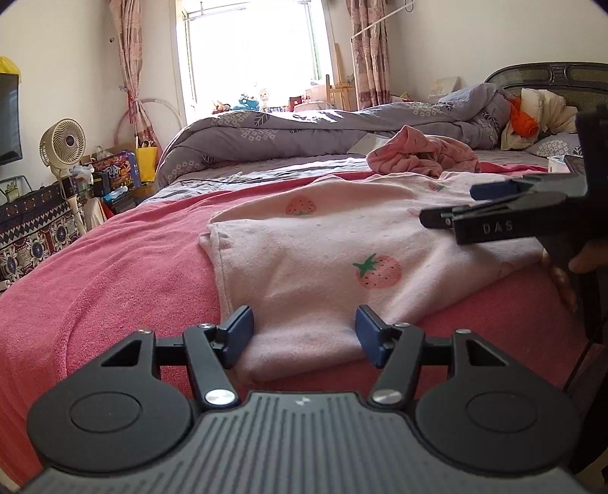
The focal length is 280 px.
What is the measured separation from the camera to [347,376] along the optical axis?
128mm

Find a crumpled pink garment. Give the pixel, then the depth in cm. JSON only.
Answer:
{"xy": [422, 156], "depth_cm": 59.5}

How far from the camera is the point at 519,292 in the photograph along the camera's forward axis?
0.16m

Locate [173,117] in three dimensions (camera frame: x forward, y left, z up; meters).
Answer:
(2.207, 1.210, 1.193)

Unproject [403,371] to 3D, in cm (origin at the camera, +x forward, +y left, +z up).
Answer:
(7.0, -2.7, -3.5)

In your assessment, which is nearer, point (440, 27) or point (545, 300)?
point (545, 300)

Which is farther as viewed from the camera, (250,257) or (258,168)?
(258,168)

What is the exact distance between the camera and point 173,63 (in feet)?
6.56

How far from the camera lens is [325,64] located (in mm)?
2594

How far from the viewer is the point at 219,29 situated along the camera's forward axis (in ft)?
8.06

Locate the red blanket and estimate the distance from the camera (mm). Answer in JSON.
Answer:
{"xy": [114, 274], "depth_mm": 227}

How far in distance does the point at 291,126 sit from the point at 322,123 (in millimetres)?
129

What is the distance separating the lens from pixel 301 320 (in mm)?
158

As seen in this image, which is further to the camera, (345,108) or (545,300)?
(345,108)

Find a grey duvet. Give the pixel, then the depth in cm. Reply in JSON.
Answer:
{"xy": [304, 129], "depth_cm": 107.8}

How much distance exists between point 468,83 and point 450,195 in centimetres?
200.3

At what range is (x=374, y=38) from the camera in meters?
1.98

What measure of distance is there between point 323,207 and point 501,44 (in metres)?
1.96

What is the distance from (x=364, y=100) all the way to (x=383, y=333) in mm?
2526

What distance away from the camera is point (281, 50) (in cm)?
270.2

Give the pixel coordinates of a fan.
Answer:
(63, 143)
